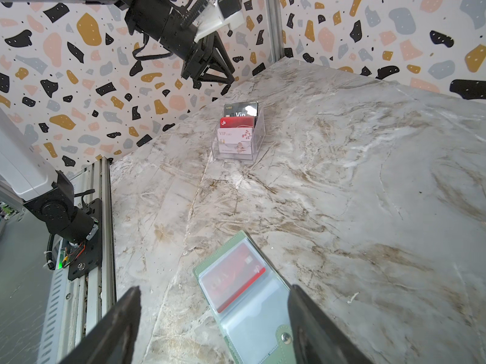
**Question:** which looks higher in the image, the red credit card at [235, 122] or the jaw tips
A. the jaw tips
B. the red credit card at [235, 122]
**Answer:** B.

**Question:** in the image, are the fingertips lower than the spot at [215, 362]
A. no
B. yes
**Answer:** A.

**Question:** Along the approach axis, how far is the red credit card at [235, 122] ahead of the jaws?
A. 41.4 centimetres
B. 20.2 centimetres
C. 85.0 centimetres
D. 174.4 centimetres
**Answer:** A.

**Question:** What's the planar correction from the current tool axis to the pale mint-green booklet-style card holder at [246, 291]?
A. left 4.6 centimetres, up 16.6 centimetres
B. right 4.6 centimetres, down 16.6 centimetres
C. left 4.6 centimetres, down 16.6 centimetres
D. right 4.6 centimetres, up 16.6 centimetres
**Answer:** B.

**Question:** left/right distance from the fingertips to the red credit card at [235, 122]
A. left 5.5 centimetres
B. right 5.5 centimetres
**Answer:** B.

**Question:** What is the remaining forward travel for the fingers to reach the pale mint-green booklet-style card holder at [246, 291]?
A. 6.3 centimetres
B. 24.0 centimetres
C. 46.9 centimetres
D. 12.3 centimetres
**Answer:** D.

